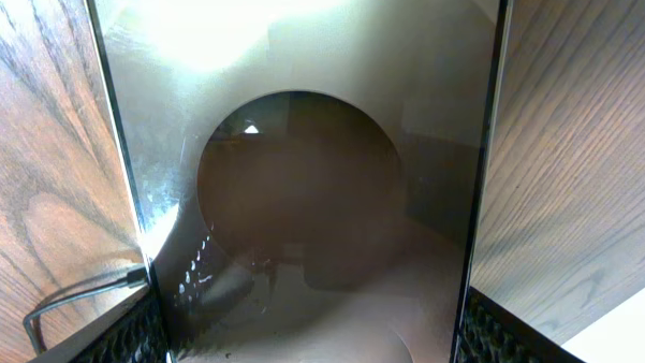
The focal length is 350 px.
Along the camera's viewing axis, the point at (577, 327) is 52.9cm out.
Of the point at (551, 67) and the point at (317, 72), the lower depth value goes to the point at (317, 72).
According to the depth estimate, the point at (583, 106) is 19.8cm from the camera.
